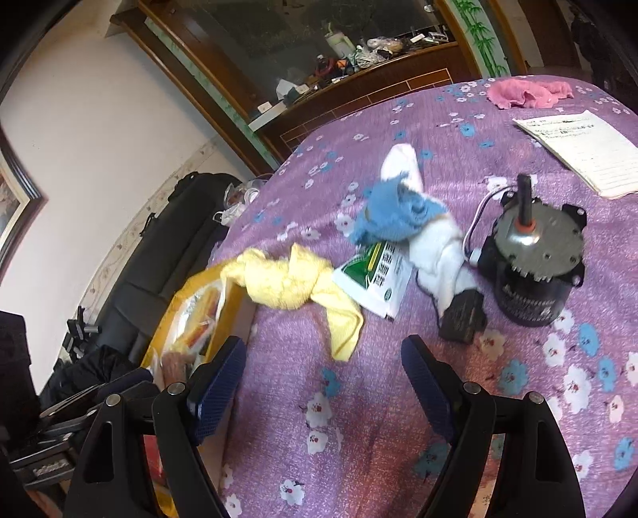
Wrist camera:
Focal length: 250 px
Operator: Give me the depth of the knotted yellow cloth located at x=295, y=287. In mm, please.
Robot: 203 mm
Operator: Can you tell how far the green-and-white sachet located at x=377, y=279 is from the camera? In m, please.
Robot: 0.174 m
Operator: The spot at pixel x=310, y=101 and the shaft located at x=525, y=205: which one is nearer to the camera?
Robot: The shaft located at x=525, y=205
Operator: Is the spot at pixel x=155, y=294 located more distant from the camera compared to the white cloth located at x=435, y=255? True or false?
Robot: True
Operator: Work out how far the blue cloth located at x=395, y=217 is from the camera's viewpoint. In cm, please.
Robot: 15.1 cm
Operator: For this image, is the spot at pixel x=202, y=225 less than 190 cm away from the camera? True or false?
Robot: True
